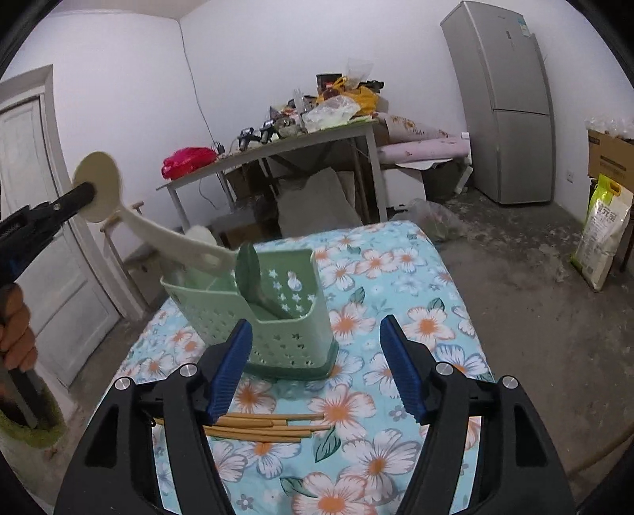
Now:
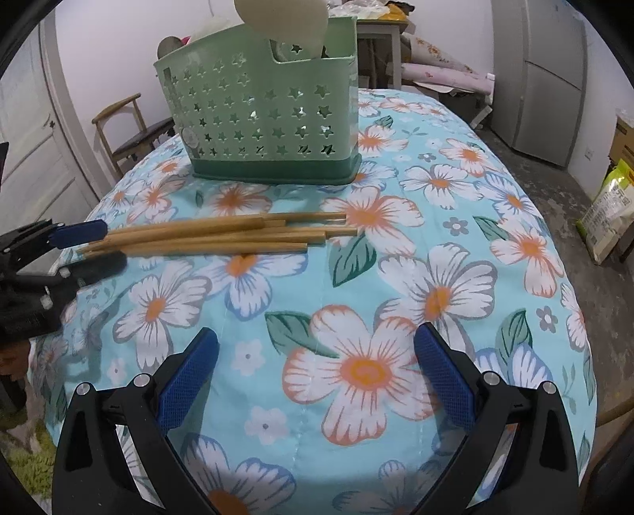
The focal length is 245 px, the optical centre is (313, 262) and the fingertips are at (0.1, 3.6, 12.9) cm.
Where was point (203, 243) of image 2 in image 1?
[236, 433]
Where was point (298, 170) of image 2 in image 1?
[290, 372]
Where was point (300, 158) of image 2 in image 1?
[290, 366]
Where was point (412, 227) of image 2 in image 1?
[367, 418]
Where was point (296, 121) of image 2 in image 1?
[283, 350]
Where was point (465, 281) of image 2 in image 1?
[396, 453]
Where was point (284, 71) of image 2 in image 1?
[266, 326]
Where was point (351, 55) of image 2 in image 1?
[310, 309]
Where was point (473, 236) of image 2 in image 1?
[408, 420]
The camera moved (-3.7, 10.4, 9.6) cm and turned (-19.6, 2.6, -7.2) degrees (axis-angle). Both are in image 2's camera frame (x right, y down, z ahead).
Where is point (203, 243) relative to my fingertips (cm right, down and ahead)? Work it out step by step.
Match in image 1: (236, 433)
Lens distortion: too large to triangulate
Depth ≈ 15.4 cm
Right of the camera ≈ -7.5 cm
Down from the camera ≈ -1.3 cm
Offset = (right, down, depth) − fingertips = (-7.5, -1.3, 15.4) − (0.1, 3.6, 12.9) = (-7.6, -4.9, 2.5) cm
Would closing now pinch that exact spot? no
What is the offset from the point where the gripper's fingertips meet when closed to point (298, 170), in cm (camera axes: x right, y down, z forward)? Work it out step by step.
Match in image 1: (290, 372)
Lens distortion: too large to triangulate
Depth ≈ 19.1 cm
Right of the camera ≈ -1.3 cm
Down from the camera ≈ -7.6 cm
Offset = (right, down, depth) − fingertips = (-1.3, -7.6, 19.1) − (0.1, 3.6, 12.9) = (-1.4, -11.2, 6.2) cm
Would closing now pinch that exact spot? no
